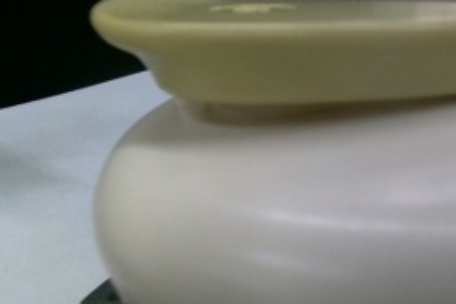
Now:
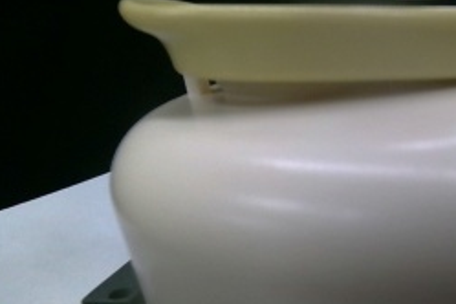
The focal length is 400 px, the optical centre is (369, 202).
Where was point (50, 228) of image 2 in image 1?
[70, 115]
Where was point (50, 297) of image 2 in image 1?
[90, 151]
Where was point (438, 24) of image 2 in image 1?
moved
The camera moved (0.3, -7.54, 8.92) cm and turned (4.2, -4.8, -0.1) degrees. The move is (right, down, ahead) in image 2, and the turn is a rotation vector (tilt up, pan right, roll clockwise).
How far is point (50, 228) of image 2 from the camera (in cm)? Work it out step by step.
Match in image 1: (70, 115)
Lens distortion: small
With the camera's turn undone = (70, 115) rotated by (-4.2, 4.8, 0.1) degrees = (123, 149)
Shift in y = 149 - 228 = -79 px
Pixels from centre = 149 - 202 = -53 px
Depth = (focal length · move down - pixels from centre · move ahead) / shift = (400 · (-7.54) - (-53) · 8.92) / (-79) = (-3016 - (-472.76)) / (-79) = -2543.24 / (-79) = 32.2 cm
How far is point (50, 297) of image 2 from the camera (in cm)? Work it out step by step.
Match in image 1: (90, 151)
Lens distortion: small
With the camera's turn undone = (90, 151) rotated by (-4.2, 4.8, 0.1) degrees = (139, 182)
Shift in y = 182 - 297 = -115 px
Pixels from centre = 182 - 202 = -20 px
Depth = (focal length · move down - pixels from centre · move ahead) / shift = (400 · (-7.54) - (-20) · 8.92) / (-115) = (-3016 - (-178.4)) / (-115) = -2837.6 / (-115) = 24.7 cm
